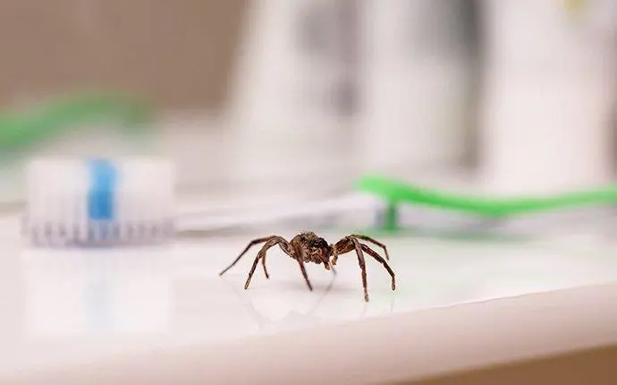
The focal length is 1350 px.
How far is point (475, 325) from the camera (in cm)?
18.0
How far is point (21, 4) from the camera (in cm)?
33.5
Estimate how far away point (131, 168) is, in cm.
25.6
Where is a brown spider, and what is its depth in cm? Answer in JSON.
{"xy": [316, 253], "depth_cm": 20.7}
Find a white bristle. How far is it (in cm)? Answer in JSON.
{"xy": [115, 200], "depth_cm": 25.3}
